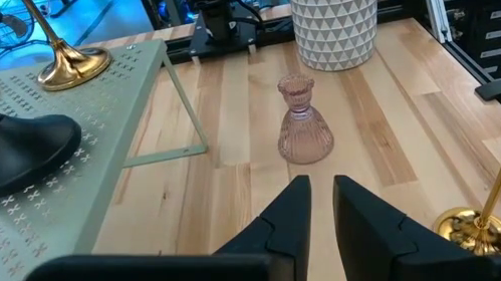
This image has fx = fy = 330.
Horizontally, the plant pot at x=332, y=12 is offset from the gripper to the right.
The along-axis distance from the fingertips to the plant pot works out to 389mm.
